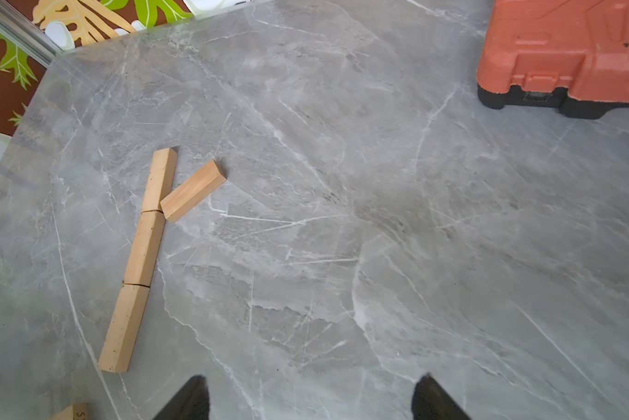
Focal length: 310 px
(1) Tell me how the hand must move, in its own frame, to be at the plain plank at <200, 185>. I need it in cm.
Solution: Left: 11.8 cm; down: 3.4 cm; forward: 25.0 cm.
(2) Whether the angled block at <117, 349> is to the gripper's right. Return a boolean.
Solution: False
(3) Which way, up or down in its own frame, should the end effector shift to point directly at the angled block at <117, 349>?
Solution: Down.
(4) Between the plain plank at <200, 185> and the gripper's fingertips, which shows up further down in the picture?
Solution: The gripper's fingertips.
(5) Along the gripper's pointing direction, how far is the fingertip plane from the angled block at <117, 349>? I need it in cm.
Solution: 14.8 cm.
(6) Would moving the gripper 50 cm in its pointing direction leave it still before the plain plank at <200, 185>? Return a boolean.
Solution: False
